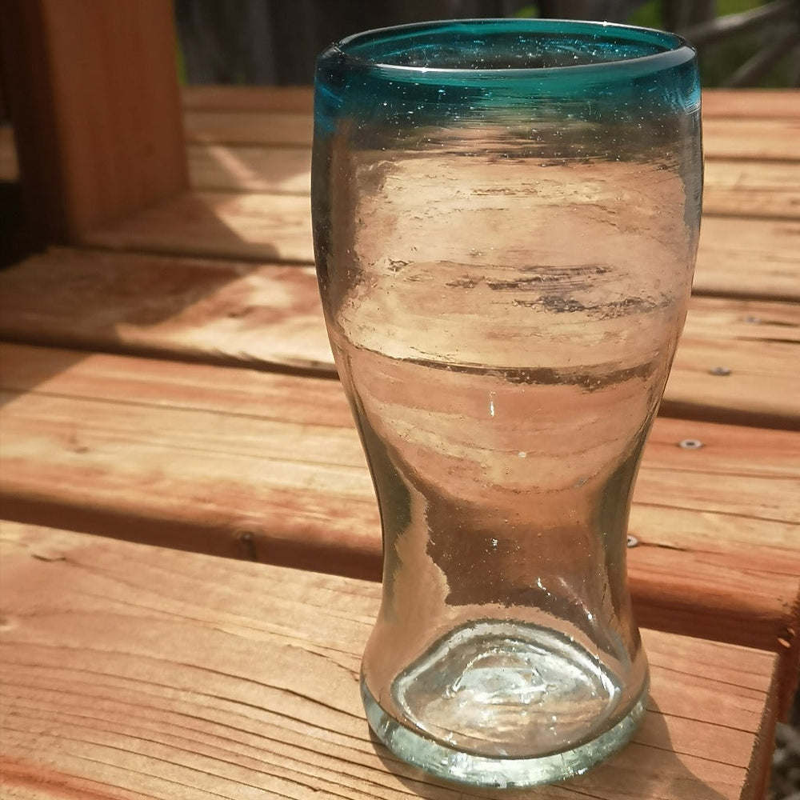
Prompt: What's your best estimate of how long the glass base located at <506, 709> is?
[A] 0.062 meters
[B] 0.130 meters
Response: [A] 0.062 meters

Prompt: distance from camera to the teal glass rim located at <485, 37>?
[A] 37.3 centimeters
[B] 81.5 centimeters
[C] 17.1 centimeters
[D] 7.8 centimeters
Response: [A] 37.3 centimeters

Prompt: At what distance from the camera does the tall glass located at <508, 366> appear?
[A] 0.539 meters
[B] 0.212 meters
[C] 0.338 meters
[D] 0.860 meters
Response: [C] 0.338 meters

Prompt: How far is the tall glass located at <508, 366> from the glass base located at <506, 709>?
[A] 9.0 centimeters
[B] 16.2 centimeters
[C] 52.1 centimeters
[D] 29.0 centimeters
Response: [A] 9.0 centimeters

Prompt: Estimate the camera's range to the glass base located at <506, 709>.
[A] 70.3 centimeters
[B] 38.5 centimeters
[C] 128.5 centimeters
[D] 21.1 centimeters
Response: [B] 38.5 centimeters

